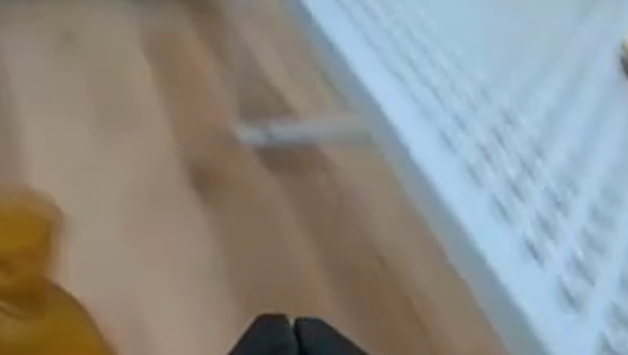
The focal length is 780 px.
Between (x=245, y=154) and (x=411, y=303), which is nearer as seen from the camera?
(x=411, y=303)

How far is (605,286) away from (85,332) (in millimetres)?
196

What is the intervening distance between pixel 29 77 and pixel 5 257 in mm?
269

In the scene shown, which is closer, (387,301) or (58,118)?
(387,301)

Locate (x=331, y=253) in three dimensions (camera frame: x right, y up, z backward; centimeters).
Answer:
(0.8, -3.7, -38.5)

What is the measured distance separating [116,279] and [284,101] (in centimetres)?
18.2

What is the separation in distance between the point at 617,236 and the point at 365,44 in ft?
0.344

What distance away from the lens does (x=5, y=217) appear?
26.7cm

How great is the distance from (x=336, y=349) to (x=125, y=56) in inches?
18.38

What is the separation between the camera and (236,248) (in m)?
0.380

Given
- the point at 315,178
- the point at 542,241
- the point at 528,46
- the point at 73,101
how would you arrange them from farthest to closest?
1. the point at 73,101
2. the point at 315,178
3. the point at 528,46
4. the point at 542,241

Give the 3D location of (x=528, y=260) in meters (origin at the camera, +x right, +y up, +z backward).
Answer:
(0.049, -0.020, -0.188)

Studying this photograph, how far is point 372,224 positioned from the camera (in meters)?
0.404

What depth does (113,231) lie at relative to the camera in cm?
38.1

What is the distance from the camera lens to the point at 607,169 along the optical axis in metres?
0.220

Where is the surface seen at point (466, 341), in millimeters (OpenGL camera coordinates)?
(65, -72, -345)

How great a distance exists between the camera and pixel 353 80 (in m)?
0.248

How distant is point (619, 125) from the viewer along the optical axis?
0.238 metres

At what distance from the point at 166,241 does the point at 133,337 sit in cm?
6.4

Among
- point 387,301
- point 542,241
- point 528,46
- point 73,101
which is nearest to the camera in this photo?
point 542,241

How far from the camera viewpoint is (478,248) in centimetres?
18.8

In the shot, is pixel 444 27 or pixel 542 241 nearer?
pixel 542 241

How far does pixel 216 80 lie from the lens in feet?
1.666
